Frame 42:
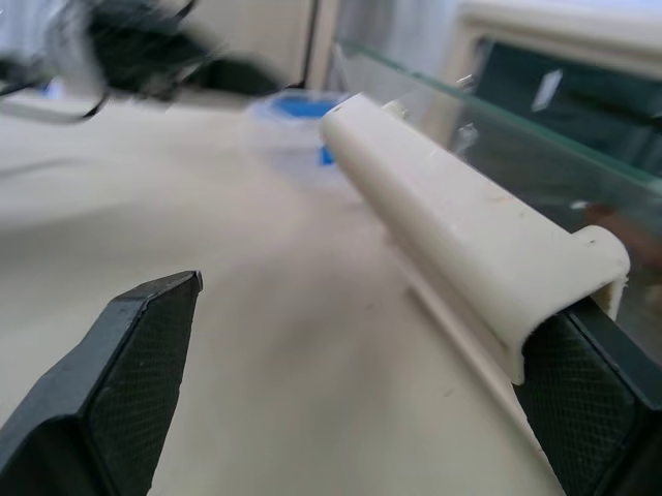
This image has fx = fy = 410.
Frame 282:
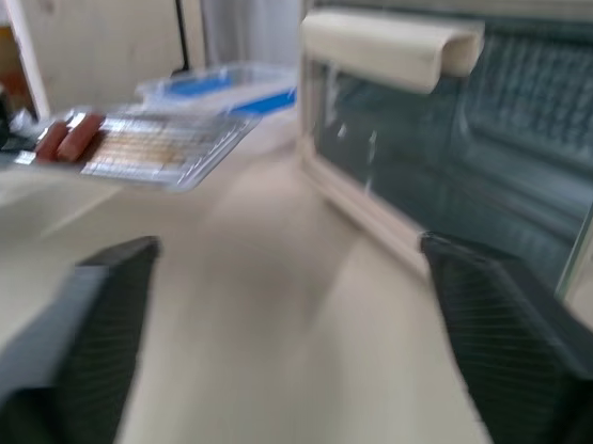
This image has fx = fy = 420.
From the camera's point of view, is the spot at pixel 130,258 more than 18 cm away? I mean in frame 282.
no
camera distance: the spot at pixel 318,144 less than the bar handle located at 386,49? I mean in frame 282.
no
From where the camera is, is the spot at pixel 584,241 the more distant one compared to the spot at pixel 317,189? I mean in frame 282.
no
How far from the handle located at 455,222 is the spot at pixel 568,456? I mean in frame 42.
It's about 4.9 cm.
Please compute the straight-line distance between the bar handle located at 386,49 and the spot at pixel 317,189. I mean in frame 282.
I get 18.5 cm.
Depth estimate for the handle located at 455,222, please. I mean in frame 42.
Close to 9.2 cm.
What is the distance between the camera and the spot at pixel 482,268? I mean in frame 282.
The camera is 7.7 cm from the spot at pixel 482,268.
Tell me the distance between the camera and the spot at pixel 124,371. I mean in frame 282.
About 7.4 cm.
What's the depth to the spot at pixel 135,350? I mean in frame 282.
Approximately 8.0 cm.
